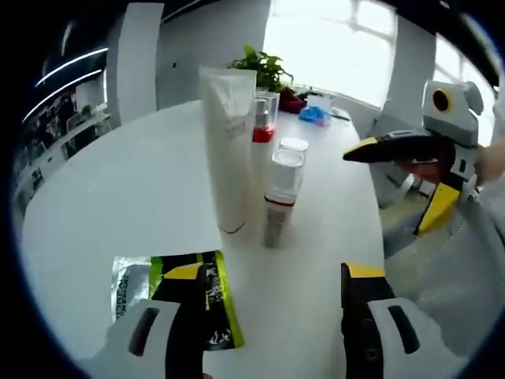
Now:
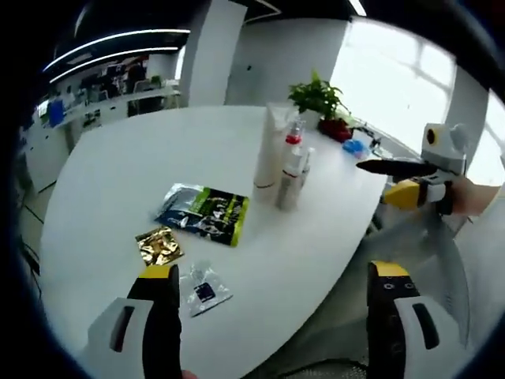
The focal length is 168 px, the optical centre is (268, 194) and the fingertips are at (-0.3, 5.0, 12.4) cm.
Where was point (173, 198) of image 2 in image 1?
[122, 292]
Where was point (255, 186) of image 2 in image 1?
[223, 231]
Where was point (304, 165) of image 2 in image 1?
[299, 179]
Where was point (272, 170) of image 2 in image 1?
[243, 196]
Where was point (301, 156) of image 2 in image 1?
[294, 166]
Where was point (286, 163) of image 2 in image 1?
[266, 182]
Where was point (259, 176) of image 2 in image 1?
[224, 218]
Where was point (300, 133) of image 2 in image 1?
[271, 118]
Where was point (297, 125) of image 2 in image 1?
[264, 105]
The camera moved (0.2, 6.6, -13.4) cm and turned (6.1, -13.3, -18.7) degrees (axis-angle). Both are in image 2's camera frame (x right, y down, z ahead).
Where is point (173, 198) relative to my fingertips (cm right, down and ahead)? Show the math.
Same point in image 1: (122, 292)
Lens distortion: too large to triangulate
Depth ≈ 27.8 cm
Right of the camera ≈ -17.8 cm
Down from the camera ≈ 0.7 cm
From the fingertips = (right, down, depth) - fingertips = (-17.8, 0.7, 27.8) - (-0.3, 5.0, 12.4) = (-17.5, -4.3, 15.4) cm
Between the fingers? no
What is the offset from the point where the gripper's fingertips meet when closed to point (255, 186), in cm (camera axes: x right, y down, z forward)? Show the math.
Same point in image 1: (223, 231)
Lens distortion: small
With the camera's turn undone = (223, 231) rotated by (-6.1, 13.3, 18.7) degrees = (250, 238)
Shift in y = 238 - 186 = 52 px
Pixels from centre = 238 - 194 = 44 px
Depth = (focal length * move down - pixels from centre * move ahead) / shift = (168 * 6.6 - 44 * (-13.4)) / 52 = (1108.8 - (-589.6)) / 52 = 1698.4 / 52 = 32.7 cm
Right of the camera ≈ -2.7 cm
Down from the camera ≈ -1.5 cm
From the fingertips = (right, down, depth) - fingertips = (-2.7, -1.5, 32.7) - (-0.3, 5.0, 12.4) = (-2.4, -6.5, 20.3) cm
Between the fingers? no
